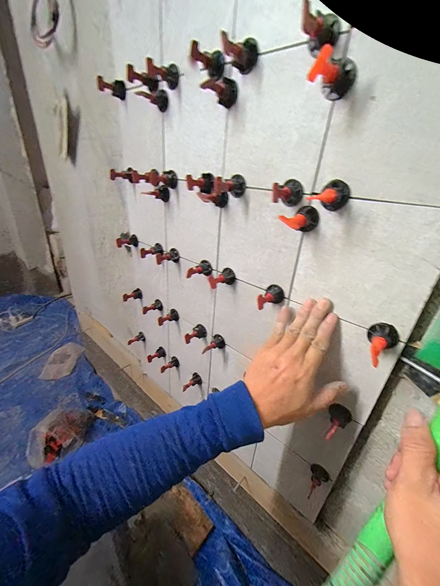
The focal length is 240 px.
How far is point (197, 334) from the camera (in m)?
0.506
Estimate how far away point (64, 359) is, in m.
1.249
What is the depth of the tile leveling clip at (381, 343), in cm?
27.5
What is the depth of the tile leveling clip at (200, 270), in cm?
44.6
